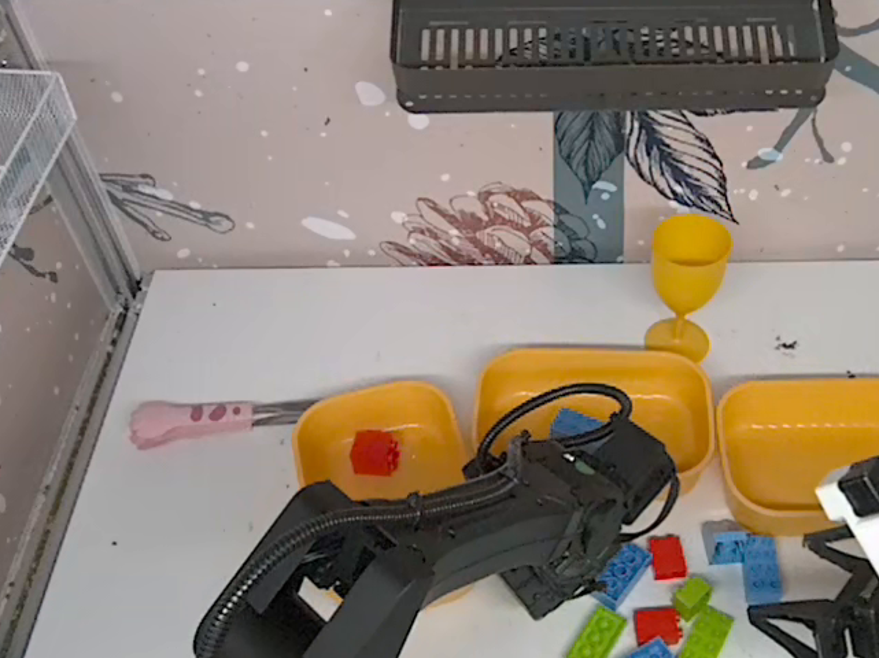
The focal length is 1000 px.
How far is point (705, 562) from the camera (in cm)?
98.1
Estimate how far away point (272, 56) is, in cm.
107.1
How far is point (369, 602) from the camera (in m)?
0.521
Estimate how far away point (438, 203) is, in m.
1.226
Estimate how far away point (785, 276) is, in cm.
124.2
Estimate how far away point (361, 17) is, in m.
1.040
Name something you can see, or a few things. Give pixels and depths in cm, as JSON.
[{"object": "green lego brick", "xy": [595, 642], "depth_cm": 92.6}, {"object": "black hanging basket", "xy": [579, 36], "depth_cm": 110.0}, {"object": "yellow plastic goblet", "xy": [689, 252], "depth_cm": 107.0}, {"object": "pink handled utensil", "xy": [152, 421], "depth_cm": 106.9}]
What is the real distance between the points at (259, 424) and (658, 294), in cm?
46.4
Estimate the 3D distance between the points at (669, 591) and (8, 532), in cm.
69.5
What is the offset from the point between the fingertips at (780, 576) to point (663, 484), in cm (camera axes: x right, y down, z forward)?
-8.8, -6.7, 4.1
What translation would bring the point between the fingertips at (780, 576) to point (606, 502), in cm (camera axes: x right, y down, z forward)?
-14.0, -6.7, -5.9
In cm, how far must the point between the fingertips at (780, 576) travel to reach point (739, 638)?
17.6
